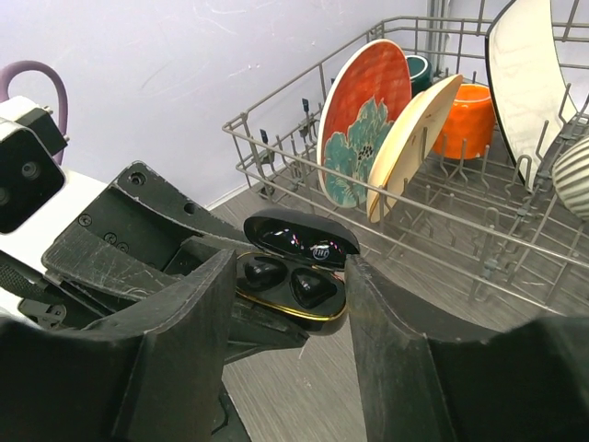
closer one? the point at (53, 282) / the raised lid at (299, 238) the raised lid at (299, 238)
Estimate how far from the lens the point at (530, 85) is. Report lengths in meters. 0.465 meters
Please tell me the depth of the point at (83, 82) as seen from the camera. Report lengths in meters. 0.496 meters
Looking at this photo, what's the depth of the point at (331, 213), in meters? 0.564 meters
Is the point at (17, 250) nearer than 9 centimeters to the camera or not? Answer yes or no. no
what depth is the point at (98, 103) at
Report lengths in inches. 20.5 inches
